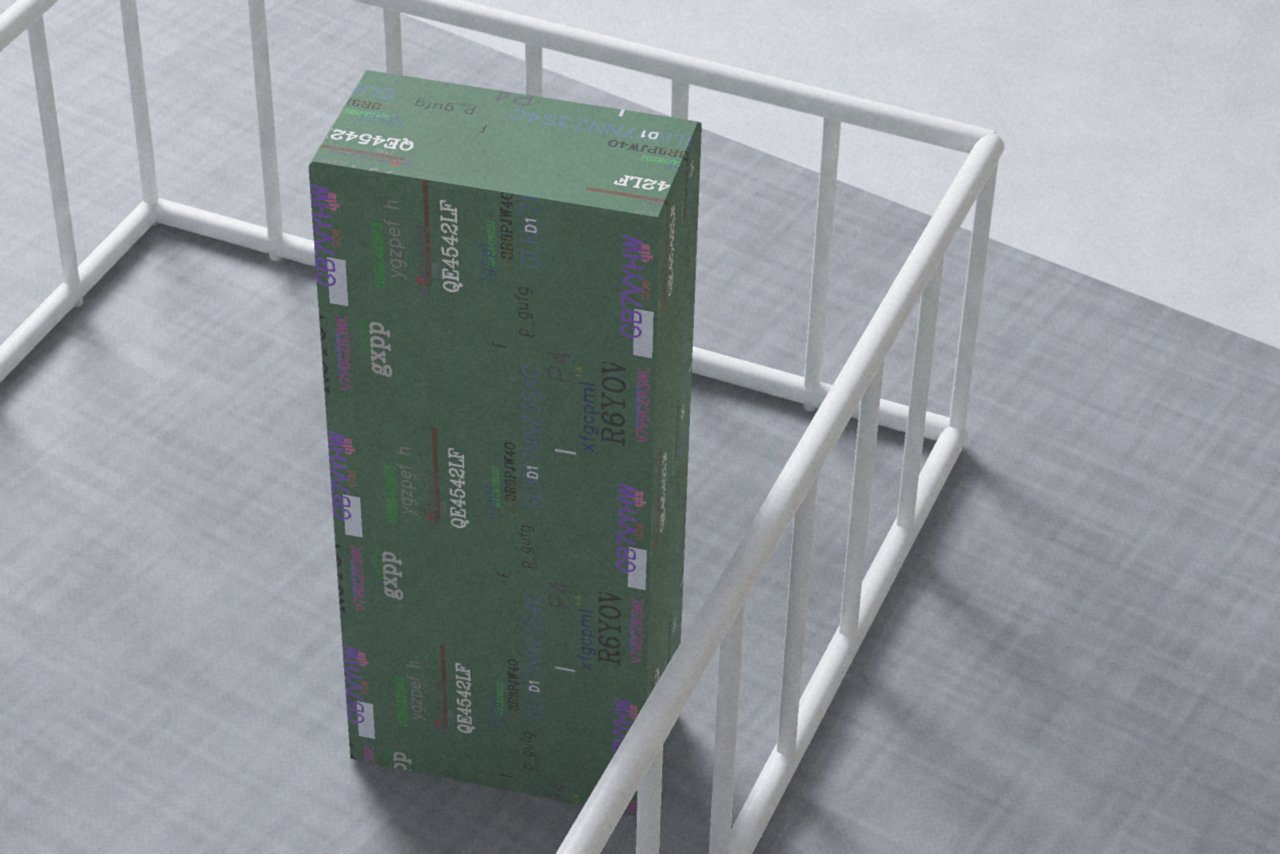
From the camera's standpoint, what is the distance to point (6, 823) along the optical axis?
700 mm

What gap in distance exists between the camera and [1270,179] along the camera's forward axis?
6.885 ft

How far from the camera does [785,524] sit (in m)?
0.629

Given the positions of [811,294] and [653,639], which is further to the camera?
[811,294]

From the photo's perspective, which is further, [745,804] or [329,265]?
[745,804]

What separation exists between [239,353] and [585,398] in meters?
0.255

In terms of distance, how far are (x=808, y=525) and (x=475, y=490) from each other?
0.081 meters

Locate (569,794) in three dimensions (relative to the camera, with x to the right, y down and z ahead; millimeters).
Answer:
(-18, 95, 706)

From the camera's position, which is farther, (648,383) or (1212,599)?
(1212,599)

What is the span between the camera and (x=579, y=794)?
70.5 cm

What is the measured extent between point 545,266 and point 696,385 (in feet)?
0.807

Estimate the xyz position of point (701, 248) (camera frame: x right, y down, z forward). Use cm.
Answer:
(2.0, -5.8, 89.5)

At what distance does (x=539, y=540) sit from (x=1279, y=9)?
1769 mm

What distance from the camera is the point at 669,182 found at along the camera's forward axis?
0.594m

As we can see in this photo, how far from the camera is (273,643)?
2.466 ft

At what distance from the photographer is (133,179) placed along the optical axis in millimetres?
918

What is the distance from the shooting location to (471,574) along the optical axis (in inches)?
26.15

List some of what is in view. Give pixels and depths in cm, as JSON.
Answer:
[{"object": "box", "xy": [505, 422], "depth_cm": 63.0}]
